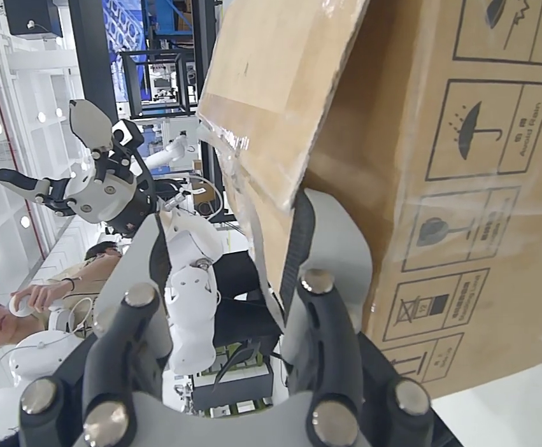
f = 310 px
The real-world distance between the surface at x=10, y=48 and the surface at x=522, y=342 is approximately 5.746 m.
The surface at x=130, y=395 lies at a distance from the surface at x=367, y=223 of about 0.100 m.
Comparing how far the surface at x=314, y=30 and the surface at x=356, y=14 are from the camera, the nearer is the surface at x=356, y=14.
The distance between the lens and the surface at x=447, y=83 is 0.097 m.
